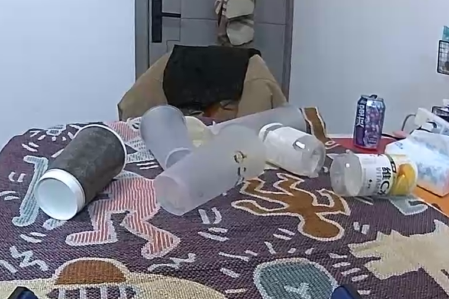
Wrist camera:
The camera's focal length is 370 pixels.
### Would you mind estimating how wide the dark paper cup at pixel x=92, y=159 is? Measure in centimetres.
approx. 7.0 cm

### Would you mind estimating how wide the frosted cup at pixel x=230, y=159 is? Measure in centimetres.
approx. 6.8 cm

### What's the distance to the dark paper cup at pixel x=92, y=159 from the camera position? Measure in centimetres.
approx. 45.7 cm

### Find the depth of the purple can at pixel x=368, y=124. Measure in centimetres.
approx. 71.1 cm

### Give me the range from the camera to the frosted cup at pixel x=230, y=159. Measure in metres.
approx. 0.475 m

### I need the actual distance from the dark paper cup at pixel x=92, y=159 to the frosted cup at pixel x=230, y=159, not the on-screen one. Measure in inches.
approx. 7.0 in

